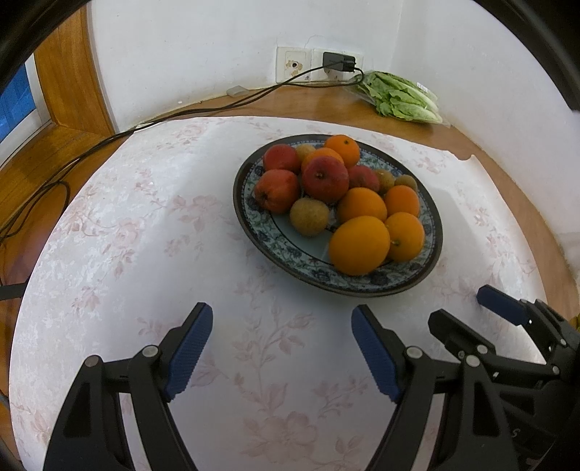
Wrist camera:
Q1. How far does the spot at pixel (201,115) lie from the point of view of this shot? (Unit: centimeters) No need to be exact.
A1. The spot at pixel (201,115) sits about 29 centimeters away.

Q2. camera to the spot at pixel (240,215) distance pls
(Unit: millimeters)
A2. It's about 143 millimeters away.

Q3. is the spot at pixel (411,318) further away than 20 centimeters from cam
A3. Nope

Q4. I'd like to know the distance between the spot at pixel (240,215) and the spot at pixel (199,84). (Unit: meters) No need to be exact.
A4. Close to 0.35 meters.

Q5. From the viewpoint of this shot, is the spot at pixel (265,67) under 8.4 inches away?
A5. Nope

